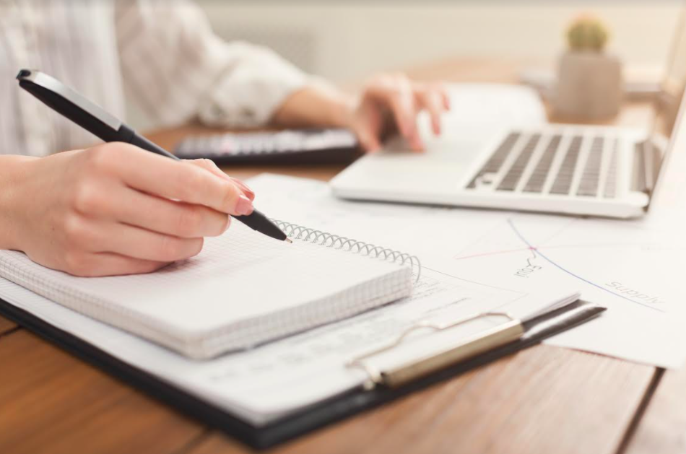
Operator: Report the point-to-point distance between the white ceramic pot @ [588, 85] and the metal clipboard clip @ [440, 354]. Roughly is fine.
Robot: roughly 637 millimetres
Operator: Nearer to camera: the white ceramic pot, or the laptop keyboard?
Robot: the laptop keyboard
Operator: Hey, which is nearer the camera, the calculator or the metal clipboard clip @ [440, 354]?
Robot: the metal clipboard clip
Operator: Measure the width of the white ceramic pot from the image. Roughly is fine.
Robot: roughly 75 millimetres
